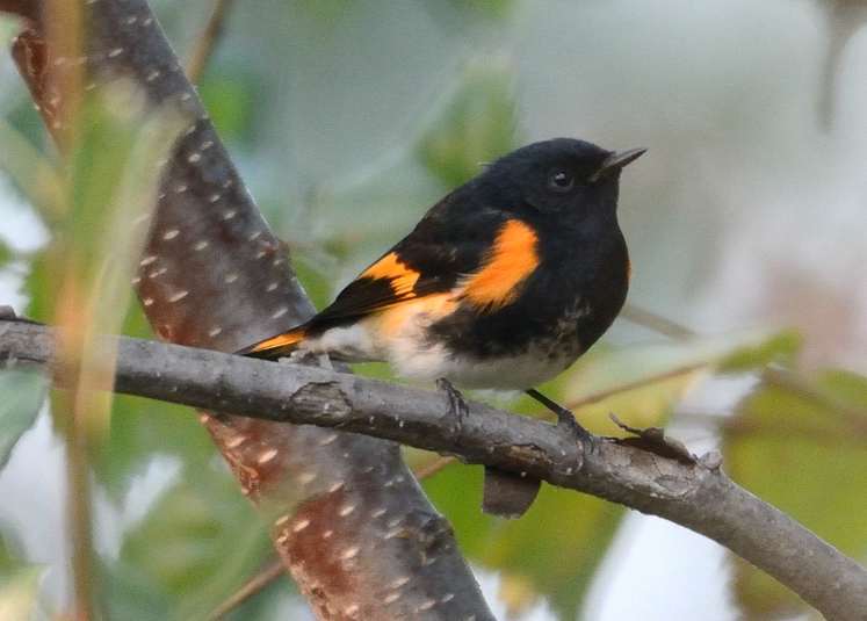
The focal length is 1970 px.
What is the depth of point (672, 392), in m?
0.368
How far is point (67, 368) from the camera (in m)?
0.261
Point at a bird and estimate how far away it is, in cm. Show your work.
Position in the image: (489, 284)
Edge pixels: (259, 358), (642, 152)
Span in pixels = sqrt((642 - 259)**2 + (358 - 152)**2) = 435 px
True span ~ 11.0 cm
Depth = focal length * true span / span in pixels = 1970 * 11.0 / 435 = 49.8 cm
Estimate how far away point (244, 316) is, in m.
0.438
